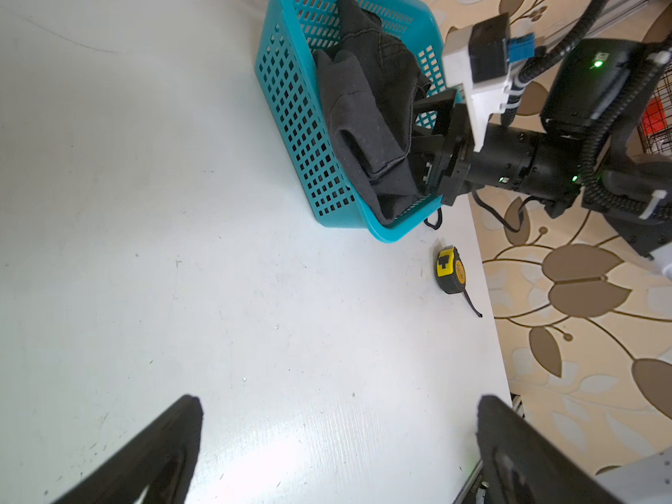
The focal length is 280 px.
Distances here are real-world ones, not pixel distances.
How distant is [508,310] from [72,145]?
32.83 inches

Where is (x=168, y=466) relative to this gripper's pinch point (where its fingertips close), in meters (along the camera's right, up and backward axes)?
(-0.047, -0.006, 0.015)

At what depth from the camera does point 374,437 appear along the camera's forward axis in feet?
1.141

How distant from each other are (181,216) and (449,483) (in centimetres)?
51.3

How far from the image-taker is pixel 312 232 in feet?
1.107

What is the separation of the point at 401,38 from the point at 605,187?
0.317m

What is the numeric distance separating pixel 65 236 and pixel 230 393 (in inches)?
6.41

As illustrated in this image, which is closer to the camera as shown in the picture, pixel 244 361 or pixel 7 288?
pixel 7 288

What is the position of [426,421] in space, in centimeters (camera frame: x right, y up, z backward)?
(13.8, -23.9, -42.5)

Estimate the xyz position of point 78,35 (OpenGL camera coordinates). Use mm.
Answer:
(-195, 154, -216)

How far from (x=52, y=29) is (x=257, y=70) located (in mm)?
165

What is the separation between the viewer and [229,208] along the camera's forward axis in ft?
0.895

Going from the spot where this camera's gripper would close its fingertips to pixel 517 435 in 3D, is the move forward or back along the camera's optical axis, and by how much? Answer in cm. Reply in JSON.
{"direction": "back", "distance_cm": 2.1}

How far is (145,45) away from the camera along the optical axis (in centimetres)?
24.6

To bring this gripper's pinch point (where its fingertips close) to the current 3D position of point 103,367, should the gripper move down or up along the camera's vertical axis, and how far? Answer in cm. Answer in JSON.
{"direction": "down", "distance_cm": 2.3}

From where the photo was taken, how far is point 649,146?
48.1cm

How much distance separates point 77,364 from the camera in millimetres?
186

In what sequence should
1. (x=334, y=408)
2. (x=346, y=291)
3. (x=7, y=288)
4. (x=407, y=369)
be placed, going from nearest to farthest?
(x=7, y=288) < (x=334, y=408) < (x=346, y=291) < (x=407, y=369)

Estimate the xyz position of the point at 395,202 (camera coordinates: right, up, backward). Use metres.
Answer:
(0.067, 0.051, -0.312)

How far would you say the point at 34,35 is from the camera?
0.199 m

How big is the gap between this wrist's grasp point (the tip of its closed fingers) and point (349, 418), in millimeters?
266

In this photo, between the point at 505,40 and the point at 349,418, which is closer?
the point at 505,40

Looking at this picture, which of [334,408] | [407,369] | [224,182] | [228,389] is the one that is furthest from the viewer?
[407,369]

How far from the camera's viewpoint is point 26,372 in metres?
0.171

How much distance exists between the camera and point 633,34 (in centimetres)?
51.4

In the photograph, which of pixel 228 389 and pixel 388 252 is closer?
pixel 228 389

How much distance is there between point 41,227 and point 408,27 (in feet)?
1.487
